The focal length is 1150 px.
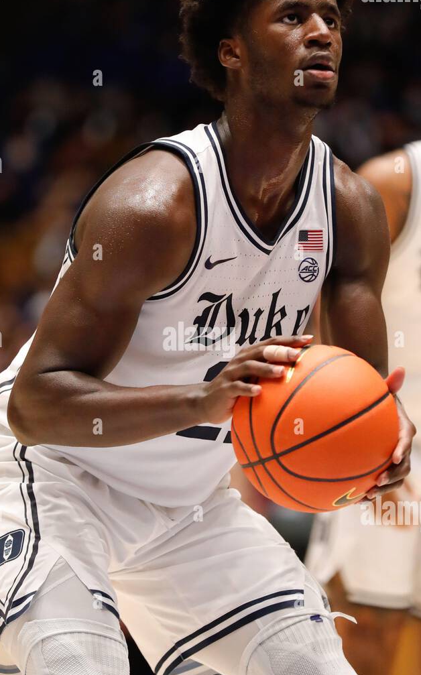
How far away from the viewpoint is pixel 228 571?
9.44 feet

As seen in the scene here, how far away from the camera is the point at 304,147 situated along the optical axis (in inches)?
116

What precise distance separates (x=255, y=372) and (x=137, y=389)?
34 centimetres

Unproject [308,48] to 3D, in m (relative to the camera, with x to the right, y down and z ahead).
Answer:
(0.24, -0.71, 2.84)

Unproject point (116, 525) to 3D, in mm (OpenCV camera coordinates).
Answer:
(-237, 475, 2889)

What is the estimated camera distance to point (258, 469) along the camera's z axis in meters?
2.63

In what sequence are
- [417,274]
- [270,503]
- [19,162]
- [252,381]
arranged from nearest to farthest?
1. [252,381]
2. [417,274]
3. [270,503]
4. [19,162]

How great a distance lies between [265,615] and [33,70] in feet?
17.9

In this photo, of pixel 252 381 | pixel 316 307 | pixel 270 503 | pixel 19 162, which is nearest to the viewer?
pixel 252 381

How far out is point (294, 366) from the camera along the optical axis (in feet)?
8.44

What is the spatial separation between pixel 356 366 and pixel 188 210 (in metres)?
0.55

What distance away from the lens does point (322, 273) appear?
9.77ft

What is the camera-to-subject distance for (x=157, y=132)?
710 centimetres

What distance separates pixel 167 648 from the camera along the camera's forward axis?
2.98 meters

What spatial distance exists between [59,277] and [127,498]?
1.93 ft

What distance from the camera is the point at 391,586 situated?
4002 mm

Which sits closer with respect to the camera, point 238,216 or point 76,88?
point 238,216

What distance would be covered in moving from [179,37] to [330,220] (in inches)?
32.2

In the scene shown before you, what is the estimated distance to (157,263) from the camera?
2.67 meters

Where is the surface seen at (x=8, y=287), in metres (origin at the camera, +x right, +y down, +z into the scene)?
(-1.20, -0.30, 6.83)

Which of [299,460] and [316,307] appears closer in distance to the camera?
[299,460]

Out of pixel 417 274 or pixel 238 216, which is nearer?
pixel 238 216

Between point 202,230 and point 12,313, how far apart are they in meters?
3.83
